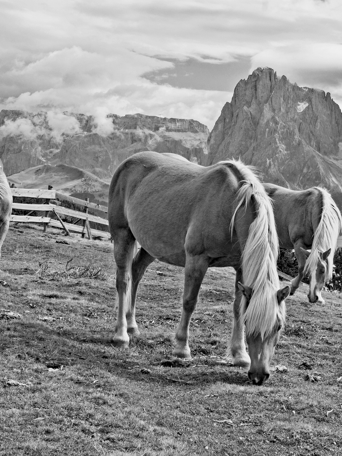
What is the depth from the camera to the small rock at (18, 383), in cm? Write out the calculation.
Opposite edges: (6, 382), (27, 384)
Real span across the line of sight ≈ 29.3 cm
Apparent span = √((27 - 6)² + (384 - 382)²) = 21 px
Focal length ≈ 590 px
Distance from the camera = focal length · real span / apparent span = 590 · 29.3 / 21 = 823.2 cm
